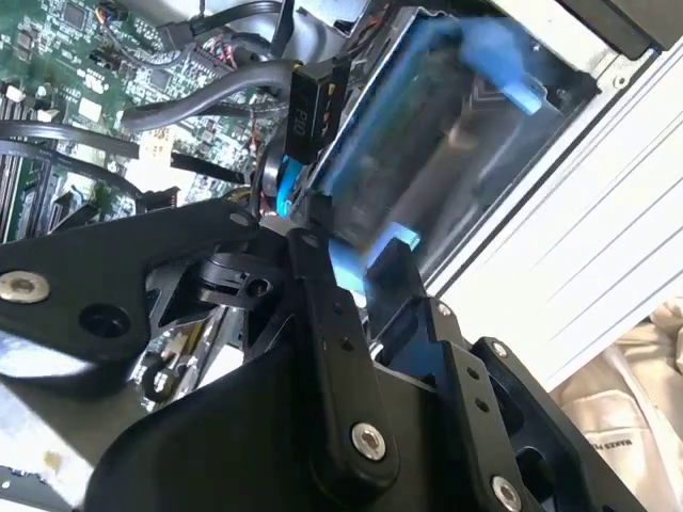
Find the distance between the spot at (152,393) and the camera. (in meters) A rough figure will do. Digits only.
Answer: 0.36
distance camera the spot at (660,161)
(in meters) A rough figure will do. Digits only.
Answer: 0.32
In this picture, how far from the camera is the spot at (535,50), in meters? A rough figure will do. Digits only.
Answer: 0.15
Of the spot at (542,412) and the spot at (638,261), which is a longer way from the camera?
Answer: spot at (638,261)
does the spot at (583,198) sit closer to the lens than the spot at (589,450) does
Yes or no?
Answer: no
Length of the straight line joining the spot at (583,198) and the spot at (638,261), in meters? A rough figure will do. Digits only.
Answer: 0.09
